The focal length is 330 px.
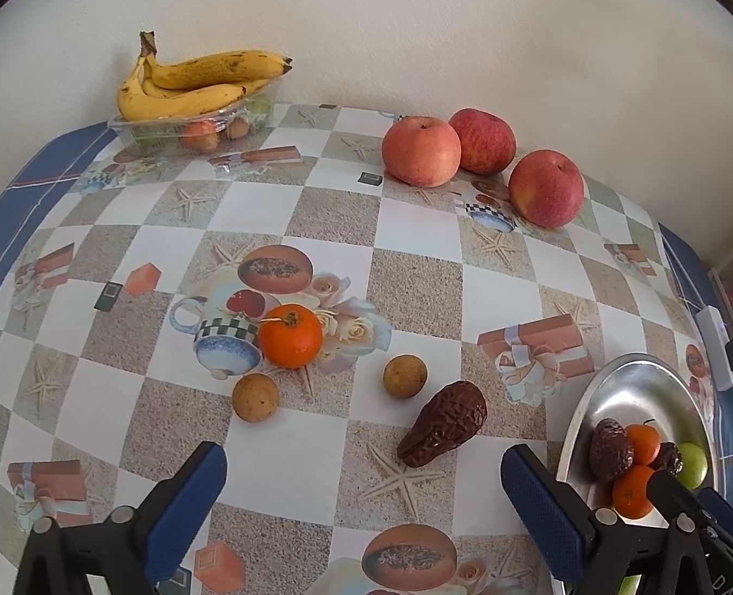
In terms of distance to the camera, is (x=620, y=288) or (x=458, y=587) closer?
(x=458, y=587)

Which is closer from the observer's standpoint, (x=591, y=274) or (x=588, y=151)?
(x=591, y=274)

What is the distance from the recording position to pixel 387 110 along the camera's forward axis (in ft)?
1.260

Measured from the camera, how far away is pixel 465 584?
0.125m

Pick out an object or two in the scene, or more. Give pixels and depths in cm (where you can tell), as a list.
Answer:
- clear tray (140,130)
- tangerine (291,336): 16.9 cm
- dark date (444,424): 15.3 cm

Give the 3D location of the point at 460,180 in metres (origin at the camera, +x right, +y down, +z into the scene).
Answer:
(0.097, -0.125, 0.322)

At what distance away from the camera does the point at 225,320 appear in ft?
0.653

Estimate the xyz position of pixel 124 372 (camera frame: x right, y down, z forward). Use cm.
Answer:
(-15.8, 4.2, 16.9)

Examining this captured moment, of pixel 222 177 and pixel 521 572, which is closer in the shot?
pixel 521 572

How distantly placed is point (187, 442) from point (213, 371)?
46 millimetres

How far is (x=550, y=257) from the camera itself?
0.873 feet

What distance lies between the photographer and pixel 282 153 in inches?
12.13

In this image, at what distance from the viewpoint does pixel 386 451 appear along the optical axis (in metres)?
0.168

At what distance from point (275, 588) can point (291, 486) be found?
0.060m

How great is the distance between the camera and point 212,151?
298 mm

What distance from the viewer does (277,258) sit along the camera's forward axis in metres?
0.228

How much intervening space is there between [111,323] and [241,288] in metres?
0.104

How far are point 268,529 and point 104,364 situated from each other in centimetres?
15.3
